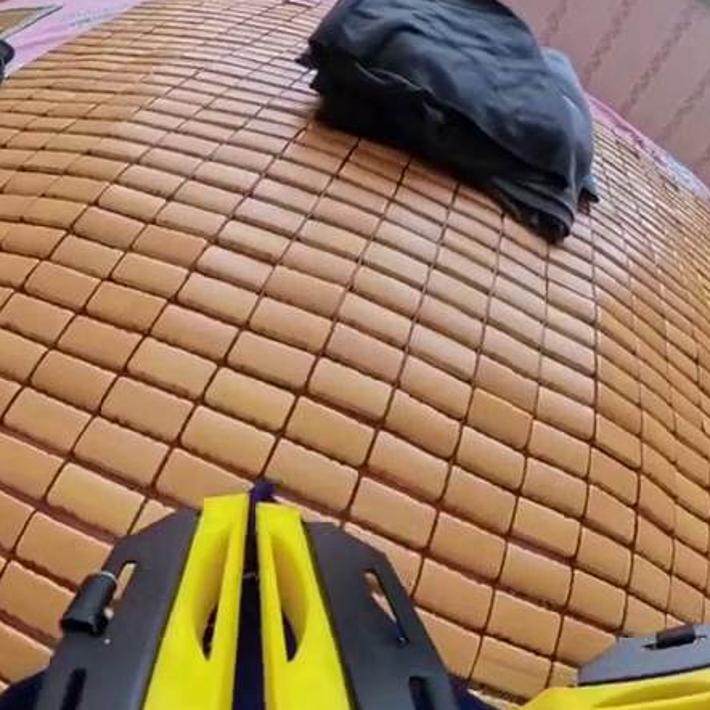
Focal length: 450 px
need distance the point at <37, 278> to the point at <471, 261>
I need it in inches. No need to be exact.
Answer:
11 in.
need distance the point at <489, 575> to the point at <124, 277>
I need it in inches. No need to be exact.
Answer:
10 in.
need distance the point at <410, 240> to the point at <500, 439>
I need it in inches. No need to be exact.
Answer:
6 in.
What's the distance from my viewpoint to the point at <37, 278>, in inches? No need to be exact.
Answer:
9 in.
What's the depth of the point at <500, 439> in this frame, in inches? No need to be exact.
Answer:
10 in.
